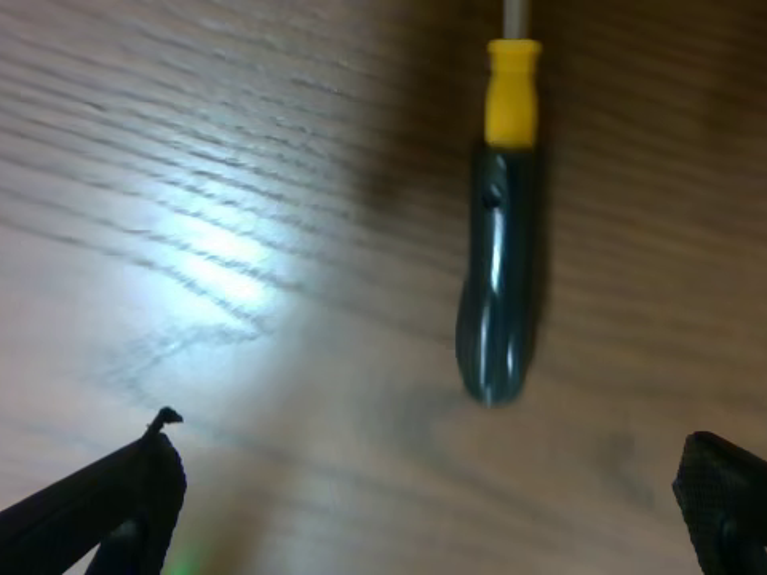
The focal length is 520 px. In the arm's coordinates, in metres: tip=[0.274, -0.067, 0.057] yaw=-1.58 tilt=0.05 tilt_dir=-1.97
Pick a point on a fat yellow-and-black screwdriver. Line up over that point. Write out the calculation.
Fat yellow-and-black screwdriver: at (496, 329)
Spot straight below the gripper: (415, 300)
Error right in the picture ≈ 0.021 m
Error up in the picture ≈ 0.001 m
Picture right, in the arm's axes = (cos(yaw), sin(yaw)) = (cos(-1.58), sin(-1.58)) = (-0.009, -1.000)
Picture up, in the arm's axes = (-sin(yaw), cos(yaw)) = (1.000, -0.009)
Move = error right × picture right + error up × picture up = 0.021 × (-0.009, -1.000) + 0.001 × (1.000, -0.009) = (0.001, -0.021) m
Target = tip + move = (0.274, -0.067) + (0.001, -0.021) = (0.275, -0.088) m
Distance to move = √(0.001² + (-0.021)²) = 0.021 m
Lined up to begin with (within 0.02 m)? 0.021 ≥ 0.02, so no
